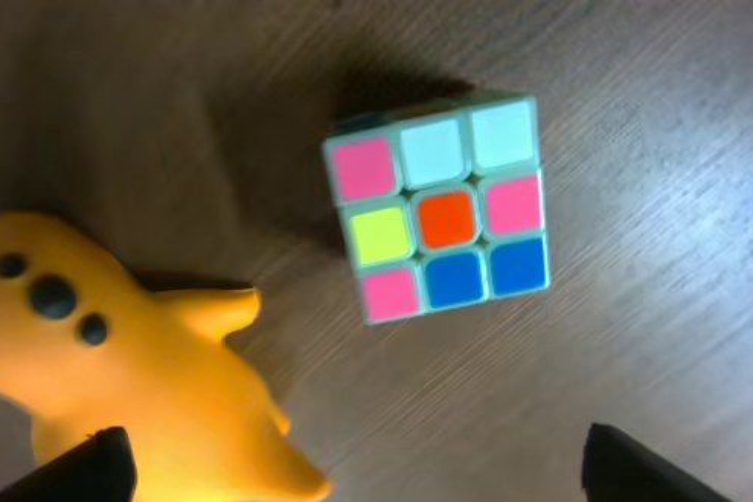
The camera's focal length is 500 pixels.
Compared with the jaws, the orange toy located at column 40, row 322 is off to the left.
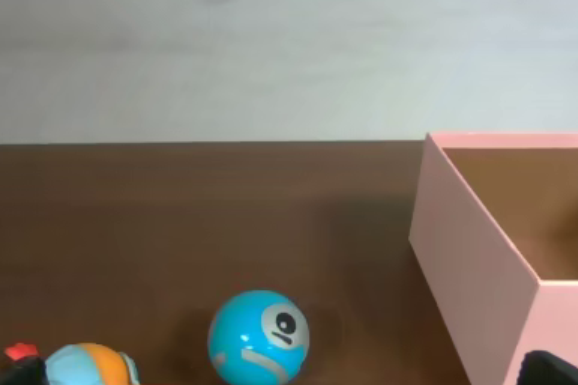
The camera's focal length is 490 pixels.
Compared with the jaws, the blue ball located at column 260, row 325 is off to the left.
